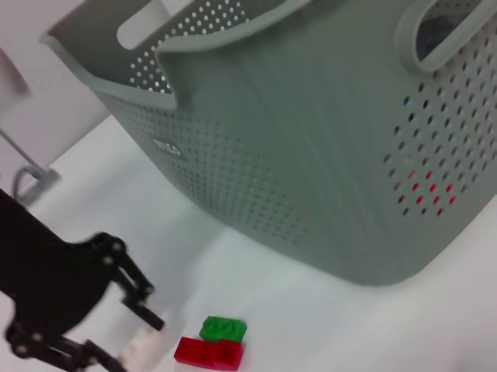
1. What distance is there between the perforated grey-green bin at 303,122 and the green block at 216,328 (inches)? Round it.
7 inches
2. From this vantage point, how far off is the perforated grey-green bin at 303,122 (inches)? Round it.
8 inches
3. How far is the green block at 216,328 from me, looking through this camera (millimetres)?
336 millimetres
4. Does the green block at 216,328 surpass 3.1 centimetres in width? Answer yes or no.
No
